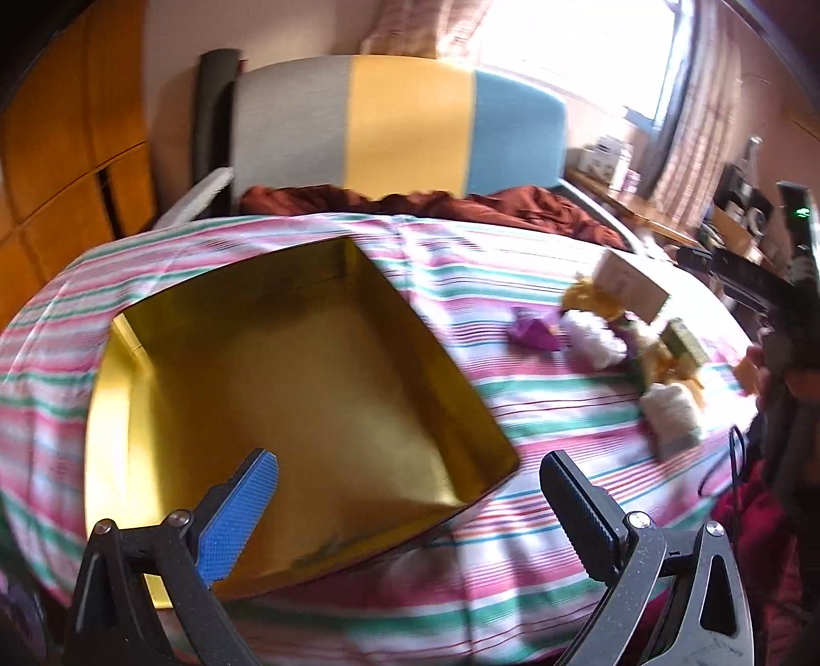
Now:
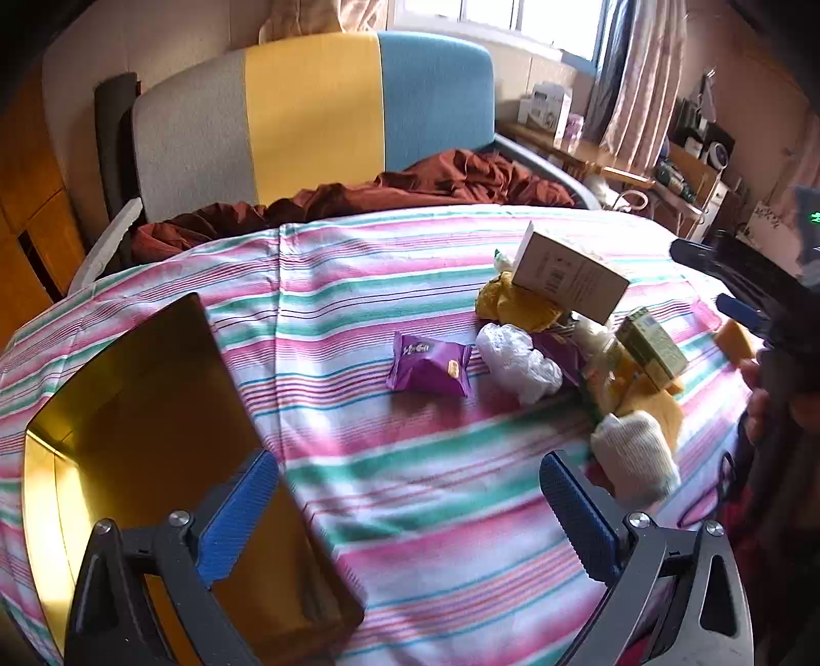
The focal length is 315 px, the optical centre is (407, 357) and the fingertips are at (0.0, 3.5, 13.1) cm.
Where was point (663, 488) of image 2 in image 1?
[696, 436]
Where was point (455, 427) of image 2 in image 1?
[551, 374]
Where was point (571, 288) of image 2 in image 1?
[631, 293]
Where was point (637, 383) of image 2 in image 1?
[672, 373]
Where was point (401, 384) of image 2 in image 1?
[521, 333]
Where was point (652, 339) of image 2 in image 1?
[684, 338]
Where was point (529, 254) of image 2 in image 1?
[605, 265]
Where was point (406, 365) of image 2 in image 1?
[524, 321]
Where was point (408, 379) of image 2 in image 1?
[525, 331]
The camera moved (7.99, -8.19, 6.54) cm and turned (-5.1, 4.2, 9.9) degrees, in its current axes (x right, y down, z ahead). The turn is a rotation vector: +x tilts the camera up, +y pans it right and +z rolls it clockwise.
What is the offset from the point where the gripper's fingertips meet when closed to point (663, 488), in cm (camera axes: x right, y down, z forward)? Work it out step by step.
Same point in image 1: (696, 436)
Lens distortion: too large to triangulate
Estimated depth ≈ 14.8 cm
Right of the camera ≈ 17.5 cm
Down from the camera ≈ 9.0 cm
From the fingertips = (right, down, depth) - fingertips = (17.5, 9.0, 14.8) - (0.0, 3.5, 13.1) = (17.5, 5.5, 1.7) cm
If I closed now, would that point be between the fingertips? no
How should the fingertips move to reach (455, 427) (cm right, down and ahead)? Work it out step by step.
Same point in image 1: (551, 374)
Lens distortion: small
With the camera's turn undone = (551, 374) rotated by (5.1, -4.2, -9.9) degrees = (523, 324)
Parallax in y = 324 - 427 = -103 px
Pixels from centre = 324 - 357 = -33 px
Depth = (focal length * move down - pixels from centre * move ahead) / parallax = (315 * (-8.19) - (-33) * 6.54) / (-103) = (-2579.85 - (-215.82)) / (-103) = -2364.03 / (-103) = 23.0 cm
Right of the camera = (x - centre x) * depth / focal length = (455 - 407) * 23.0 / 315 = 3.5 cm
Down from the camera = (y - centre y) * depth / focal length = (427 - 357) * 23.0 / 315 = 5.1 cm
From the fingertips = (right, down, depth) - fingertips = (3.5, 5.1, 23.0) - (0.0, 3.5, 13.1) = (3.5, 1.6, 9.9) cm
If I closed now, would that point be between the fingertips? no
